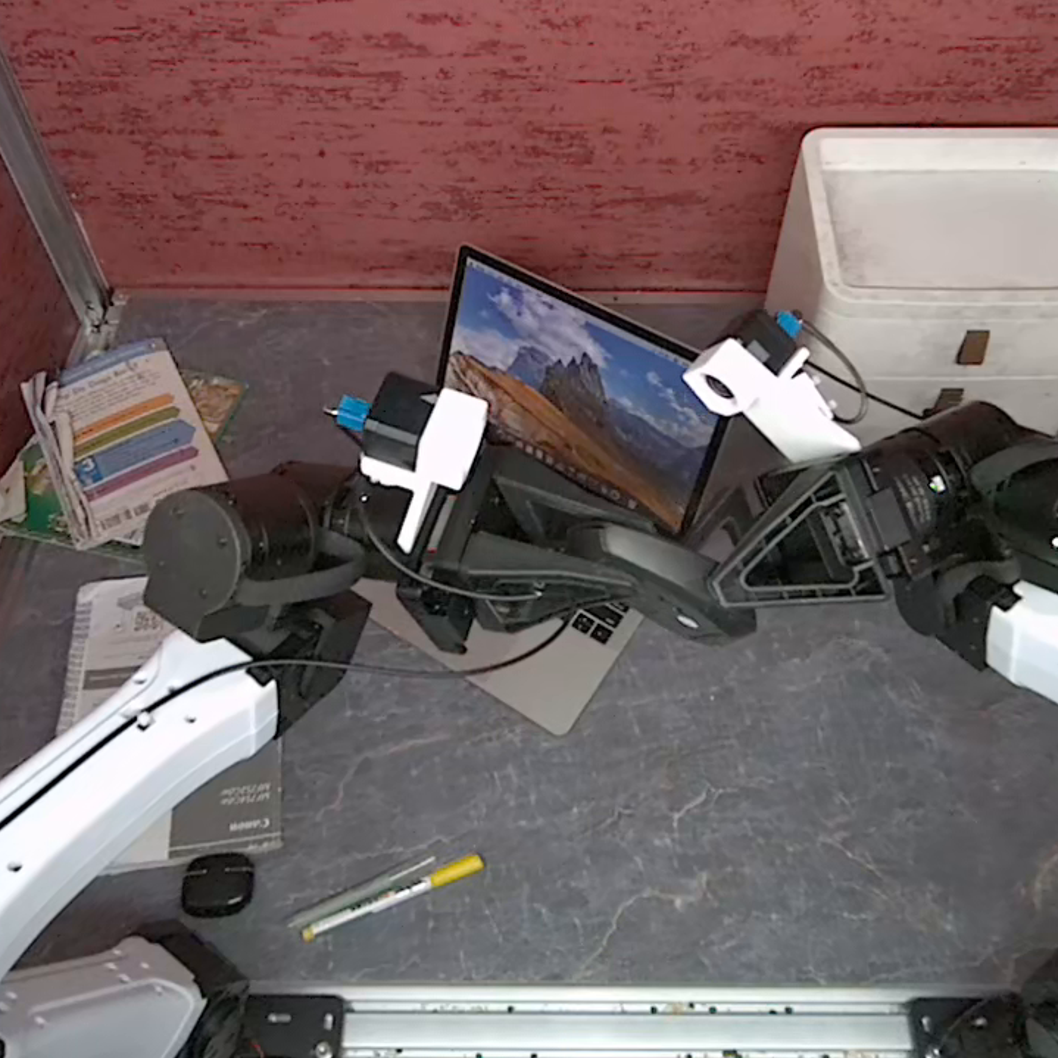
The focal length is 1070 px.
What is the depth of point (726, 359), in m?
0.524
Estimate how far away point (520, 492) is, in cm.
50.5
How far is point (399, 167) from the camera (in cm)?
113.3
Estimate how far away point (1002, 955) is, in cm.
79.9
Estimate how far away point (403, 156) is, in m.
1.122
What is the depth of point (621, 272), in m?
1.251
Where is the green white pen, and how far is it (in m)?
(390, 877), 0.819 m
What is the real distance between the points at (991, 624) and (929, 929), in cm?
38.4
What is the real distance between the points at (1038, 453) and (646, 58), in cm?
63.7
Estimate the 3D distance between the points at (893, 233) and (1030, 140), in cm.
16.9
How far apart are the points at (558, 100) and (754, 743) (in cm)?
63.4
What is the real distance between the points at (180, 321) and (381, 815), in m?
0.621
